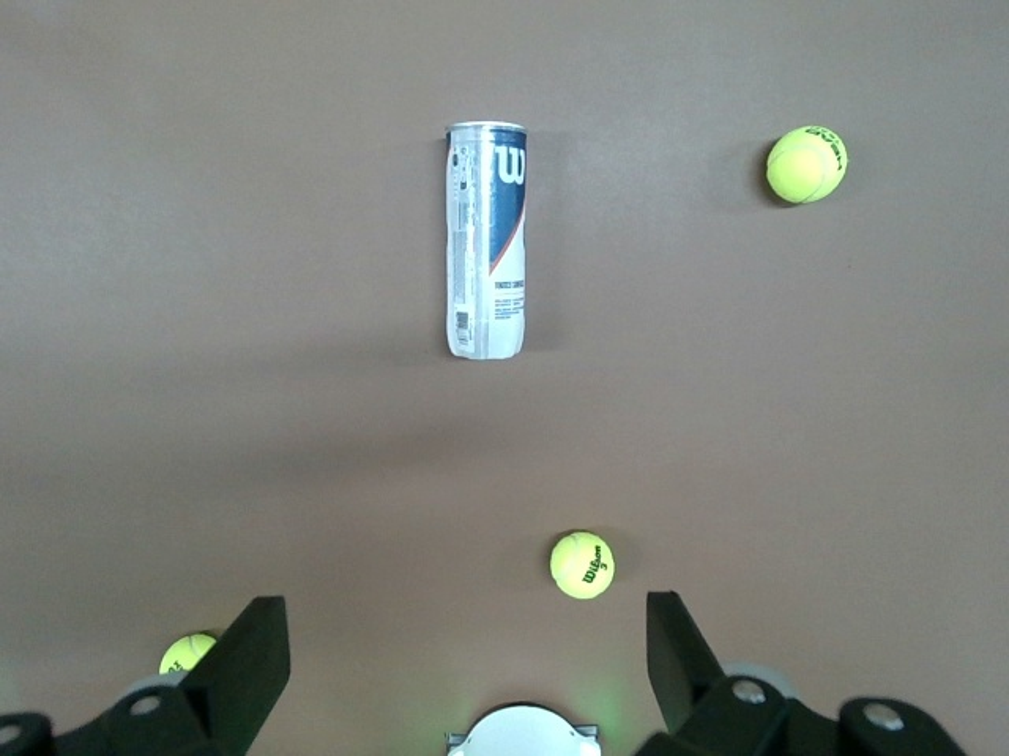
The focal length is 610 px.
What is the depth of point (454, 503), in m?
0.680
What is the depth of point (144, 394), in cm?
65.7
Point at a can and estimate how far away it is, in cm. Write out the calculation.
Location: (484, 166)
Edge pixels: (486, 122), (486, 358)
Span in the image = 358 - 122 = 236 px
True span ≈ 20.7 cm
Depth = focal length · true span / span in the image = 610 · 20.7 / 236 = 53.5 cm
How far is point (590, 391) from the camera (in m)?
0.647
